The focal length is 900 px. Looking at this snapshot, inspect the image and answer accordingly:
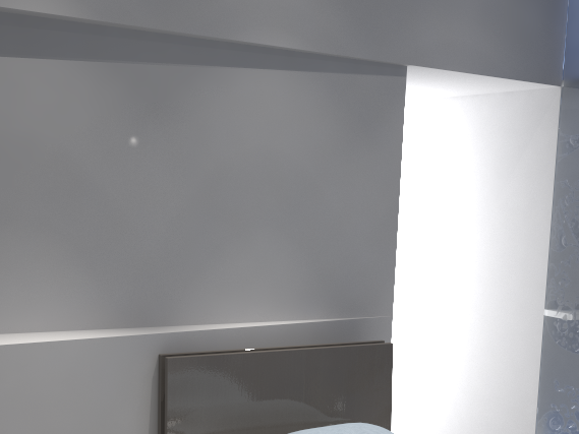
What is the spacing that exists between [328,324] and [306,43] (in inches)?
45.6

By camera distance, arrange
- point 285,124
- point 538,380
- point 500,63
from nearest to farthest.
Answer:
1. point 285,124
2. point 500,63
3. point 538,380

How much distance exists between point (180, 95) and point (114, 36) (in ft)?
1.07

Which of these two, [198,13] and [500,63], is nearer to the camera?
[198,13]

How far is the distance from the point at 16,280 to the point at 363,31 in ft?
5.71

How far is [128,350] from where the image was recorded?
10.5 ft

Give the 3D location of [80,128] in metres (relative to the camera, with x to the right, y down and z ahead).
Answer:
(-0.74, -0.31, 3.24)

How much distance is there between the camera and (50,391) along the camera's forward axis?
3.03 metres

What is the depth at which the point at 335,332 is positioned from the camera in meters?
3.82

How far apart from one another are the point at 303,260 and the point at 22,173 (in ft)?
3.98

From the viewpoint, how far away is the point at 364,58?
12.5ft

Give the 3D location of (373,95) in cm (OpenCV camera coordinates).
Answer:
(36, -52, 391)

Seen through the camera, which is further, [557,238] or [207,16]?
[557,238]

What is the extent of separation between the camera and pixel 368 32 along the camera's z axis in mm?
3828

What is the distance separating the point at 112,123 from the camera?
130 inches

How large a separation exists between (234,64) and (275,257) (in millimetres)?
785

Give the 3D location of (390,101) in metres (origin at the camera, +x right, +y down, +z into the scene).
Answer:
(0.43, -0.50, 3.96)

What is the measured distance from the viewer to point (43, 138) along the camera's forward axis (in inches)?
125

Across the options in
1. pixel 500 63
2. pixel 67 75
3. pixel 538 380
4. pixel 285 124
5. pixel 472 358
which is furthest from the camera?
pixel 472 358

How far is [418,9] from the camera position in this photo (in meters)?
3.97

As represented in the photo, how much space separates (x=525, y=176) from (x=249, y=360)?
2.01 metres

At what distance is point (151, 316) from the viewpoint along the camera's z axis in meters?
3.42

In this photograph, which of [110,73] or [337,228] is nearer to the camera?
[110,73]
